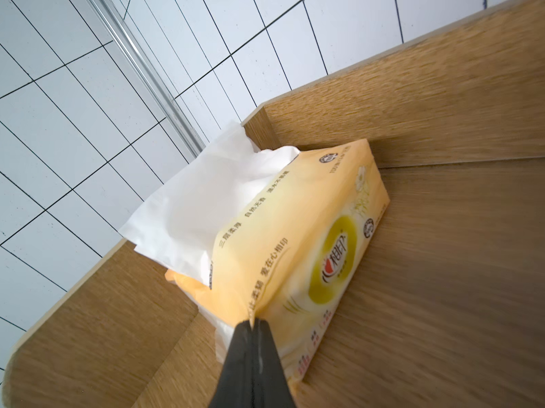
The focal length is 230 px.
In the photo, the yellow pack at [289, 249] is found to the right of the gripper.
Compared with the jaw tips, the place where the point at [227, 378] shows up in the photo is lower.
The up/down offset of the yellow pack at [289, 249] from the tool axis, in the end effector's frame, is 3cm up.
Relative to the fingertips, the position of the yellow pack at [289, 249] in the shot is higher.
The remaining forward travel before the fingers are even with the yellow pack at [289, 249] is 2cm.
